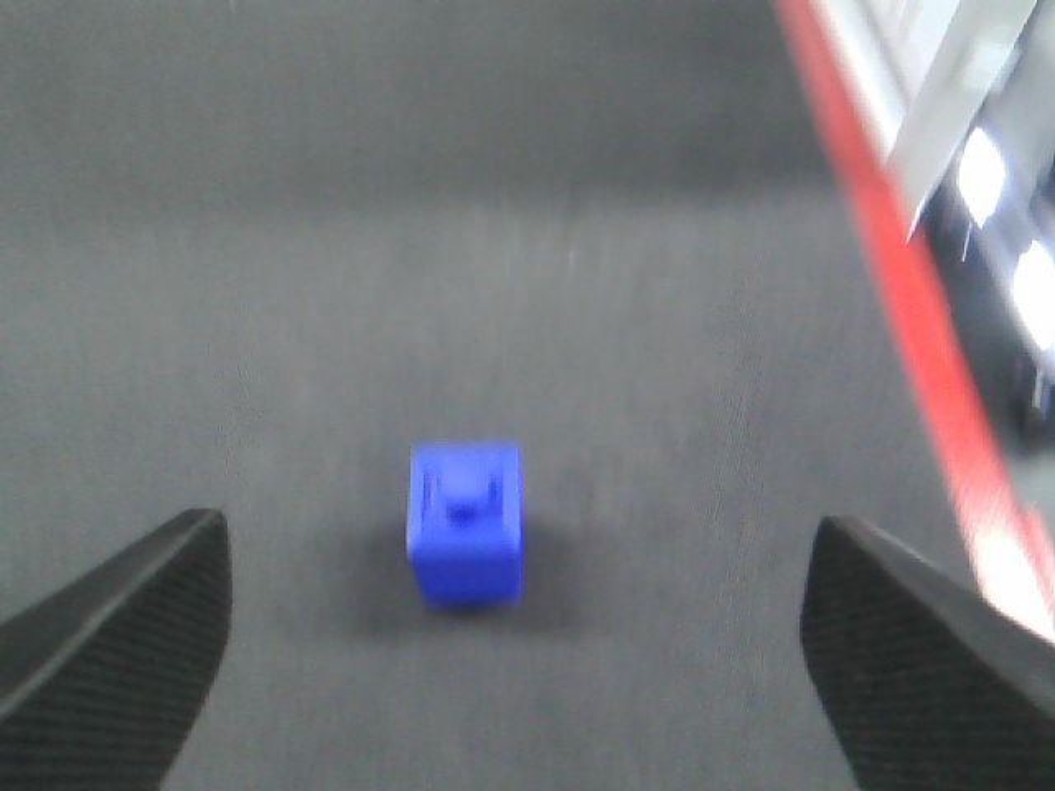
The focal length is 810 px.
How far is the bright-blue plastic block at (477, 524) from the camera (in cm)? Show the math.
Physical size ≈ 4.6 cm
Opposite edges: (407, 524), (521, 524)
Size in pixels = 521 - 407 = 114 px
Depth = focal length * physical size / size in pixels = 810 * 4.6 / 114 = 32.7 cm
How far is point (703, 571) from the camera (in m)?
0.400
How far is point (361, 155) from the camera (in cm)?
56.8
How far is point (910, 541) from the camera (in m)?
0.408
